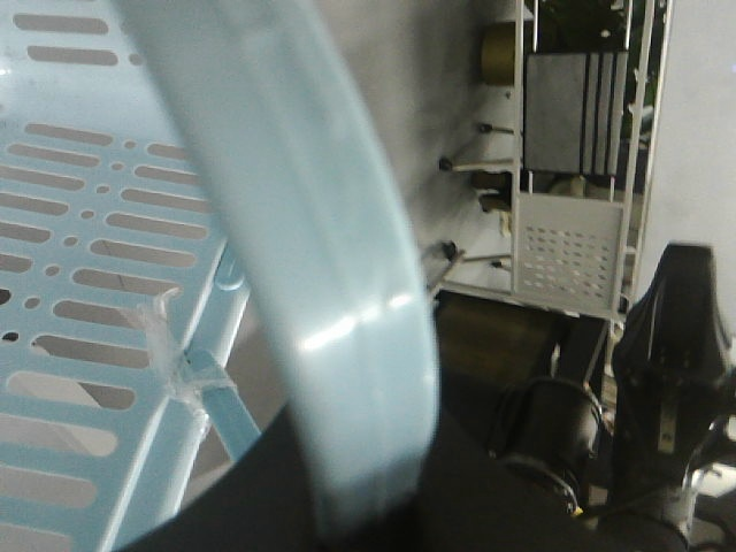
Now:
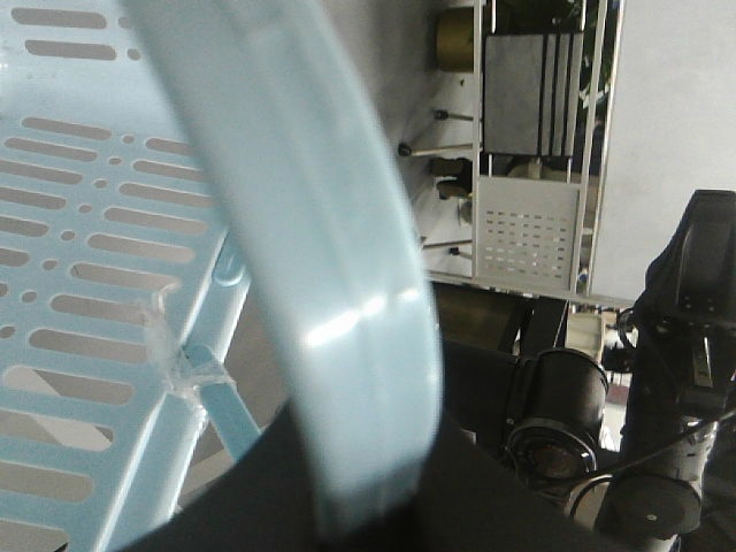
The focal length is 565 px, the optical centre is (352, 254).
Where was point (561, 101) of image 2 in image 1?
[604, 120]
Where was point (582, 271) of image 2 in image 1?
[624, 290]
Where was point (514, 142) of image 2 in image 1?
[555, 159]
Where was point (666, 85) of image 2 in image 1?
[714, 105]
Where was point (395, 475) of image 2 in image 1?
moved
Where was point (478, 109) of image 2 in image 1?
[519, 127]
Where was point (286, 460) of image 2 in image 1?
on the gripper
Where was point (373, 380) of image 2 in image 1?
moved
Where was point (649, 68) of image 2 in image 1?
[696, 87]
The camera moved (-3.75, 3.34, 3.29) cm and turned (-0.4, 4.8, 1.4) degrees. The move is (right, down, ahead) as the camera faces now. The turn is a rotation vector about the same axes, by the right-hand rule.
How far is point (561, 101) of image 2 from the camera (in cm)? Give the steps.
Same point in image 1: (604, 120)
Lens distortion: small
Without the rotation = (604, 120) rotated by (0.4, -4.8, -1.4) degrees = (546, 115)
Parallax in x = 546 − 561 = -15 px
Pixels from centre = 546 − 352 = 194 px
Depth = (focal length × move right − pixels from centre × move ahead) ÷ parallax = (565 × (-3.75) − 194 × 3.29) ÷ (-15) = (-2118.75 − 638.26) ÷ (-15) = -2757.01 ÷ (-15) = 183.8 cm
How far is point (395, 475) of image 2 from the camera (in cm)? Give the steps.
Same point in image 1: it moved, so can't triangulate
Depth by eye ≈ 7.2 cm
